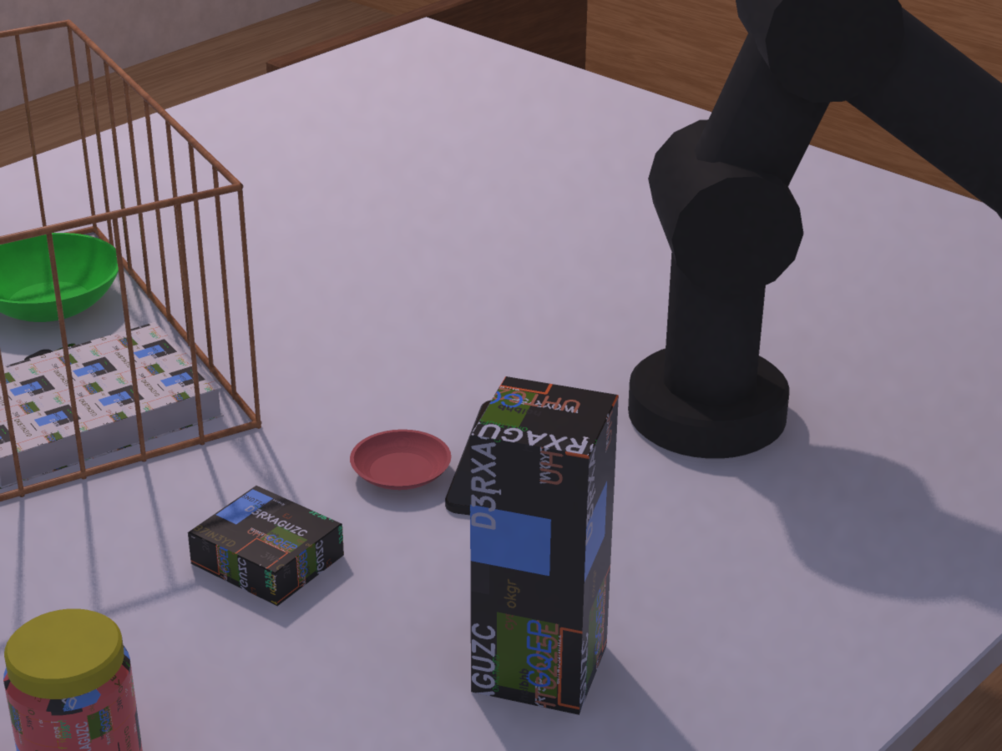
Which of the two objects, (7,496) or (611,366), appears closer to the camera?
(7,496)

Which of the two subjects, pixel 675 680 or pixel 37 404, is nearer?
pixel 675 680

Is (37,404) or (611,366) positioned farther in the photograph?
(611,366)

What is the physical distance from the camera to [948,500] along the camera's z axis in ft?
4.311

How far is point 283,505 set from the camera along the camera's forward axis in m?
1.253

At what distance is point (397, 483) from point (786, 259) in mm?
335

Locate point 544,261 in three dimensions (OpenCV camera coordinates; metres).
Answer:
(0.041, -0.107, 1.641)

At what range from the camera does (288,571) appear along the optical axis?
119.8 cm

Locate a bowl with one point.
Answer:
[33, 277]

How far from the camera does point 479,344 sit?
150.9cm

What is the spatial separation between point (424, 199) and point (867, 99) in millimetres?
618

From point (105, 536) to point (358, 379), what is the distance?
278mm

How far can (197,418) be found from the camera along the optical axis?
136.0 cm

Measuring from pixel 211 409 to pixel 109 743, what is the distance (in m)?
0.429

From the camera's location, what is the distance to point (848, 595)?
1.216 metres

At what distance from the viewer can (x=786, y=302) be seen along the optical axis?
1.576m

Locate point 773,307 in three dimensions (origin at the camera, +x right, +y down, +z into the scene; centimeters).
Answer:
(24.5, -6.1, 156.8)

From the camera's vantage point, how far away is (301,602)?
120.6cm
